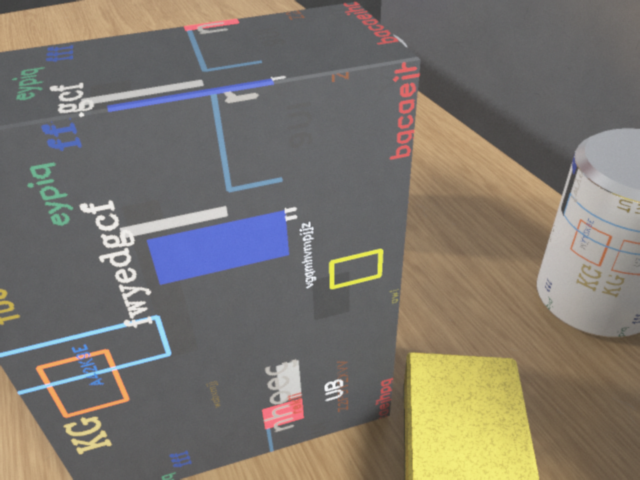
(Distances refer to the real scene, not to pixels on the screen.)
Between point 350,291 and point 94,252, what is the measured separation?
0.345 feet

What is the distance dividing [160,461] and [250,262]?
0.424ft

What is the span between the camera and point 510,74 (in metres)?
0.857

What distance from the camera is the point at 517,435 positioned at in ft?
0.919

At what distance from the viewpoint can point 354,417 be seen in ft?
1.026

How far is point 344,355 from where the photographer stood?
275 mm

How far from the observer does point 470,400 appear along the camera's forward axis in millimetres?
296

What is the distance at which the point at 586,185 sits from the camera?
0.313 metres

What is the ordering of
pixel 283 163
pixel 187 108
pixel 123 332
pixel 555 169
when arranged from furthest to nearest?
pixel 555 169 → pixel 123 332 → pixel 283 163 → pixel 187 108

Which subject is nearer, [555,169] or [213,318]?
[213,318]

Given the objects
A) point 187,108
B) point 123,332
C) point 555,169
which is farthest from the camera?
point 555,169

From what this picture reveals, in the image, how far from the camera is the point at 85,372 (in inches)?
9.05

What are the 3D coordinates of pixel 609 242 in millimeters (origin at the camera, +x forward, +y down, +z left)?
(315, 1, -158)

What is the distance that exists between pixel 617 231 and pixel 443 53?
754 millimetres

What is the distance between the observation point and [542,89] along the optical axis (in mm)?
807

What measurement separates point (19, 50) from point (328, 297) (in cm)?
14.9

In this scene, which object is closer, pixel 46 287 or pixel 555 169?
pixel 46 287

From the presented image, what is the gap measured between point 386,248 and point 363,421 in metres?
0.125

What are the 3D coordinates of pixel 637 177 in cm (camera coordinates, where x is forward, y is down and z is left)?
(30.2, -3.3, -16.6)

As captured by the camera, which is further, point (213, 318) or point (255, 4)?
point (255, 4)

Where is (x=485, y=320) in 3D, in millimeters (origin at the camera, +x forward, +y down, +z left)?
(375, 52, -108)

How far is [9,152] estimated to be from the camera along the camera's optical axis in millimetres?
166

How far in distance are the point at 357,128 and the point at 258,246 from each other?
0.189 ft
